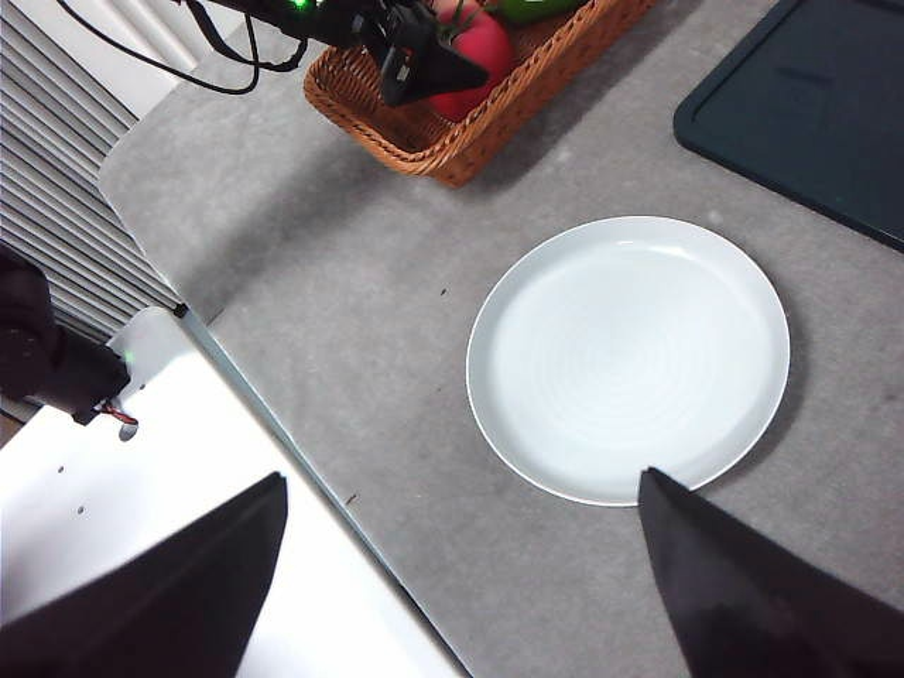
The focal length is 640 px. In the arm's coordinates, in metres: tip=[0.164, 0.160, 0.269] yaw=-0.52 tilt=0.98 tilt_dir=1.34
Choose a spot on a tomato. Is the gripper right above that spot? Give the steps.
Tomato: at (480, 58)
Spot straight below the gripper: (658, 639)
Offset right in the picture ≈ -0.055 m
Offset up in the picture ≈ 0.367 m
Picture right, in the arm's axes = (cos(yaw), sin(yaw)) = (cos(-0.52), sin(-0.52)) = (0.868, -0.497)
Picture up, in the arm's axes = (-sin(yaw), cos(yaw)) = (0.497, 0.868)
Move = offset right × picture right + offset up × picture up = -0.055 × (0.868, -0.497) + 0.367 × (0.497, 0.868) = (0.135, 0.346) m
Goal = tip + move = (0.164, 0.160) + (0.135, 0.346) = (0.299, 0.506) m
Length of the move = √(0.135² + 0.346²) = 0.371 m
Lined up (within 0.02 m)? 0.371 ≥ 0.02, so no
